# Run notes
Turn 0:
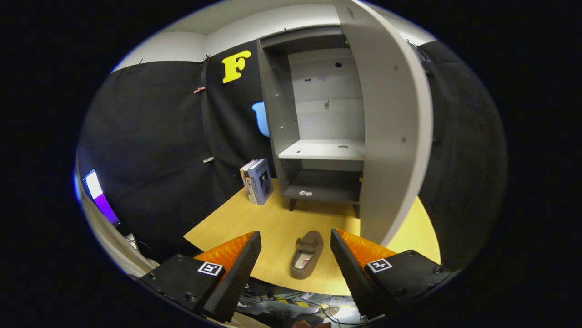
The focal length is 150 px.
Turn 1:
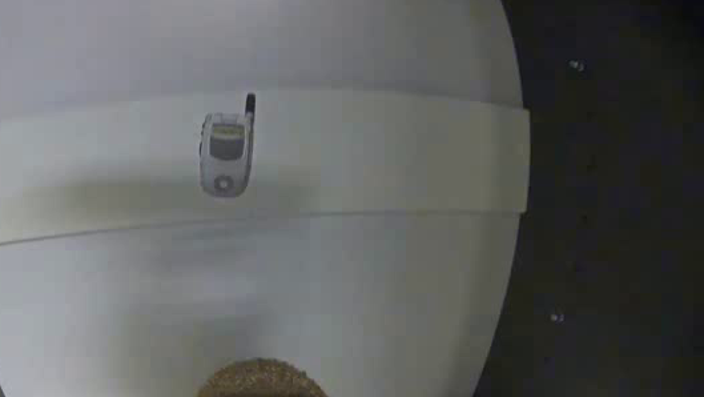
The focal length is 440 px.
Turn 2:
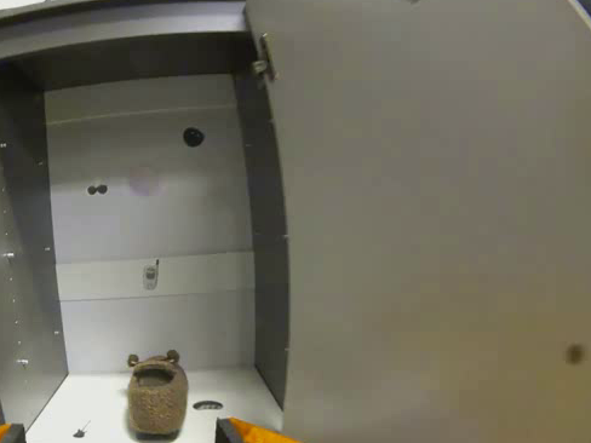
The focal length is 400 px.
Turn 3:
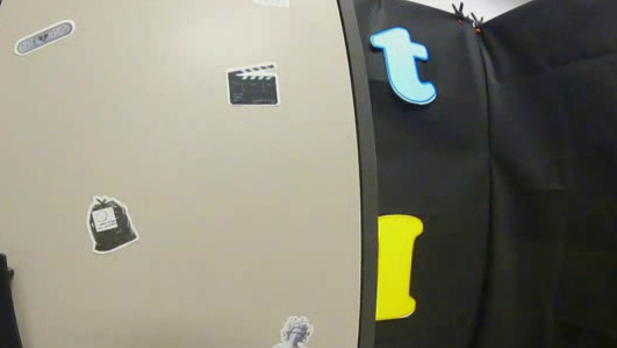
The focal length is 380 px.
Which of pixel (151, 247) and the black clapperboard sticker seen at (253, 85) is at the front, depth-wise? Depth-wise, of pixel (151, 247) and the black clapperboard sticker seen at (253, 85), the nearer is pixel (151, 247).
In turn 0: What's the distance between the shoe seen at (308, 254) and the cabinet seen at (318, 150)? The distance separating the shoe seen at (308, 254) and the cabinet seen at (318, 150) is roughly 431 mm.
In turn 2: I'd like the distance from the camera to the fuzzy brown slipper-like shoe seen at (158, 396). From the lens, the fuzzy brown slipper-like shoe seen at (158, 396) is about 386 mm away.
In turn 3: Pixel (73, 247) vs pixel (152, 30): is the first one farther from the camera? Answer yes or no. No.
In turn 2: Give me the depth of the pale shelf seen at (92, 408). Measured from the camera, the pale shelf seen at (92, 408) is 425 mm away.
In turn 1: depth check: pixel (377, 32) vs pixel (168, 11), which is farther Ranking pixel (377, 32) and pixel (168, 11) by depth, the farther comes out as pixel (377, 32).
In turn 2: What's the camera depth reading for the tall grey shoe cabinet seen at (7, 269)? The tall grey shoe cabinet seen at (7, 269) is at a depth of 365 mm.
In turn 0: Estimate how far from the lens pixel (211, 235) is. From the lens, pixel (211, 235) is about 541 mm away.
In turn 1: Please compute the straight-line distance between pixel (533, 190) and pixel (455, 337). The distance from pixel (533, 190) to pixel (455, 337) is 120 mm.
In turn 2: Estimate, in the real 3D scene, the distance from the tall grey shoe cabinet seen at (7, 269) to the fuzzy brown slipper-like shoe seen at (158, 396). The 3D distance between the tall grey shoe cabinet seen at (7, 269) and the fuzzy brown slipper-like shoe seen at (158, 396) comes to 250 mm.
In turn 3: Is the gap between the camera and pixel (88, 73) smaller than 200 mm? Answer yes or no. No.
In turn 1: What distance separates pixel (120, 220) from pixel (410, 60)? Pixel (120, 220) and pixel (410, 60) sit about 180 mm from each other.
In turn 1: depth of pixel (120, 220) The camera is separated from pixel (120, 220) by 193 mm.
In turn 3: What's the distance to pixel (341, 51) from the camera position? From the lens, pixel (341, 51) is about 349 mm away.
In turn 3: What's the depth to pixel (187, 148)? The z-distance from the camera to pixel (187, 148) is 290 mm.
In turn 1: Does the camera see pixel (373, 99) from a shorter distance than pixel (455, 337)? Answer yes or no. Yes.
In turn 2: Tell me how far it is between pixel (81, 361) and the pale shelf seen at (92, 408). A string stretched from pixel (81, 361) to the pale shelf seen at (92, 408) would measure 170 mm.
